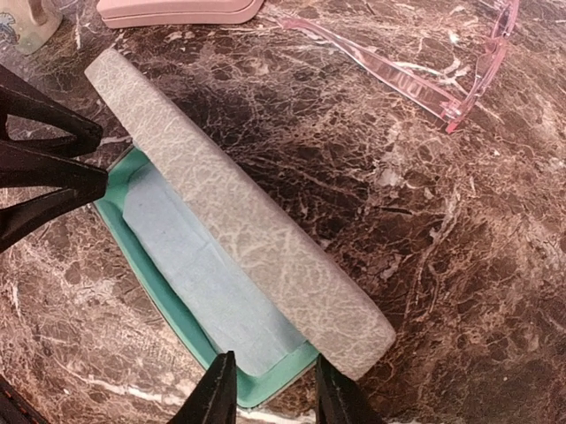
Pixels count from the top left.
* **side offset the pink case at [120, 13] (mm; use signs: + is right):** -141
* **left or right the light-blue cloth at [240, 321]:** left
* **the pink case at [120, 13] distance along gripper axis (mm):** 204
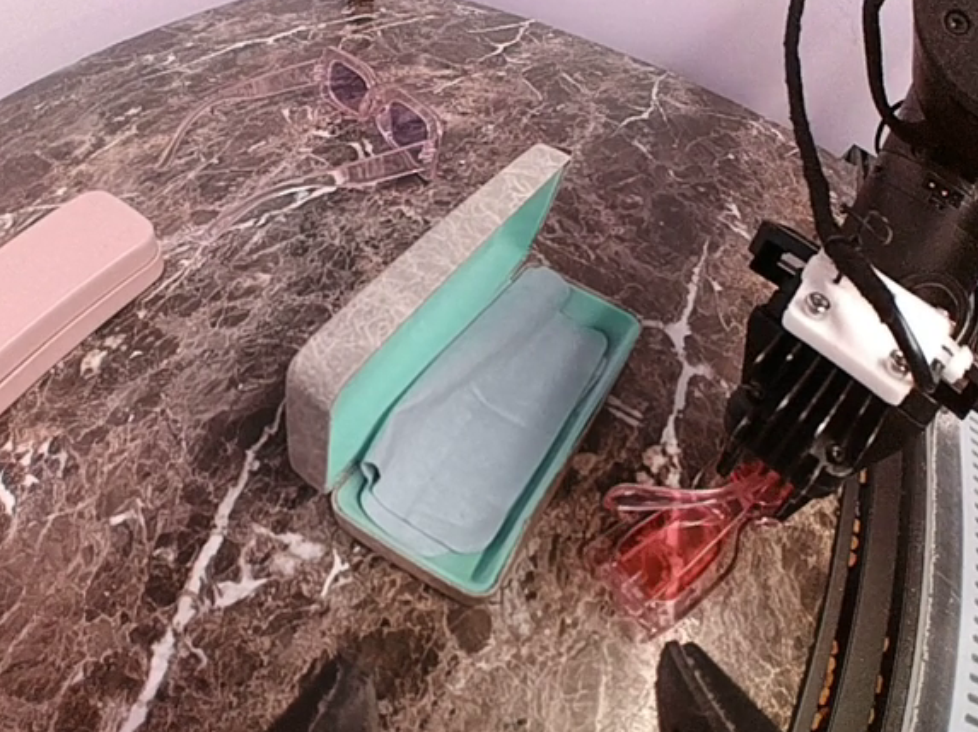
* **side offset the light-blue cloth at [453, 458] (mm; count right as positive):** -23
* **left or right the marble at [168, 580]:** left
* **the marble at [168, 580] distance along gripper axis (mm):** 65
